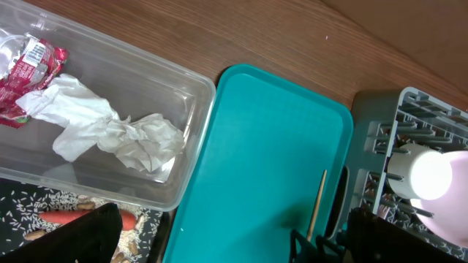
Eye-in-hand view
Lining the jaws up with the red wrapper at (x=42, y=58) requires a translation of 24 centimetres to the left and 2 centimetres up.
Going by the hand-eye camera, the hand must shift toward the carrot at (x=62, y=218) down.
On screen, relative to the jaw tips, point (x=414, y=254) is lower.
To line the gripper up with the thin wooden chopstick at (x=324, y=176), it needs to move 19 centimetres to the right.
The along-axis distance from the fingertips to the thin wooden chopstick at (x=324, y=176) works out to 33 centimetres.
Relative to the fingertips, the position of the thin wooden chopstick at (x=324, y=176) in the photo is higher.
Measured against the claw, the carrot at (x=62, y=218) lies left.
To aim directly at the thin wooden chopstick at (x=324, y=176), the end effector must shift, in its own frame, down.
